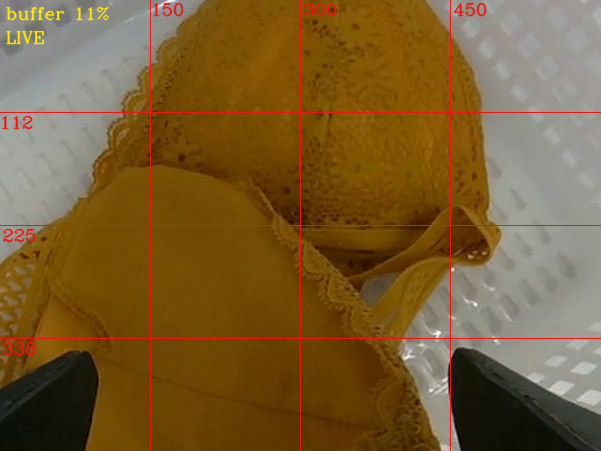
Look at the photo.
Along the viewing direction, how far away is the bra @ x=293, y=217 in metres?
0.204
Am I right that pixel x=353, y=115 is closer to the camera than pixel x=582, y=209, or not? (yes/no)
Yes.
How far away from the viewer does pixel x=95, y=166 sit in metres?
0.219
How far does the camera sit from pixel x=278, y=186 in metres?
0.203
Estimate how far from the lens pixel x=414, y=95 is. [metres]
0.215
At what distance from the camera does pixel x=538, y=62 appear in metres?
0.239
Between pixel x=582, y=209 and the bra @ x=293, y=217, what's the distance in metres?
0.120
